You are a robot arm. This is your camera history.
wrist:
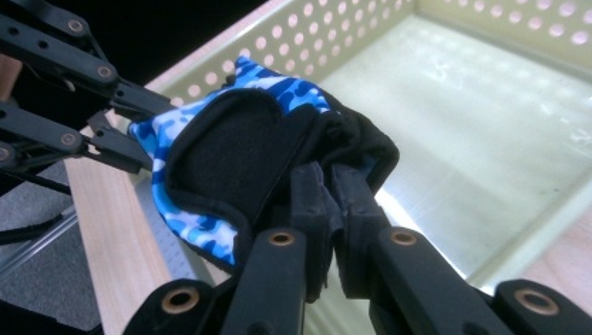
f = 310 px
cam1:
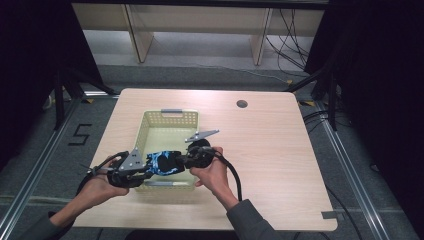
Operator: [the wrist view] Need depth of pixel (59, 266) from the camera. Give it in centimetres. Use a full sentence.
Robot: The camera is separated from pixel (59, 266) by 110.9 cm.
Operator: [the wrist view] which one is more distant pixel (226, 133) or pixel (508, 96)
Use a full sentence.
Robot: In terms of distance to the camera, between pixel (226, 133) and pixel (508, 96) the larger belongs to pixel (508, 96).
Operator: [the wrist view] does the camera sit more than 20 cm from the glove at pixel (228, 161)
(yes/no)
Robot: No.
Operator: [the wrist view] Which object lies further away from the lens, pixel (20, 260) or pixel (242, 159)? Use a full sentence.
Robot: Of the pair pixel (20, 260) and pixel (242, 159), the one farther out is pixel (20, 260).
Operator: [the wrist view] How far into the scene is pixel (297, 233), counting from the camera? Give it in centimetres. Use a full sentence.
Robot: Pixel (297, 233) lies at roughly 7.1 cm from the camera.
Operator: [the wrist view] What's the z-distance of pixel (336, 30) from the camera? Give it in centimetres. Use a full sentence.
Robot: Judging by eye, pixel (336, 30) is 26.4 cm from the camera.
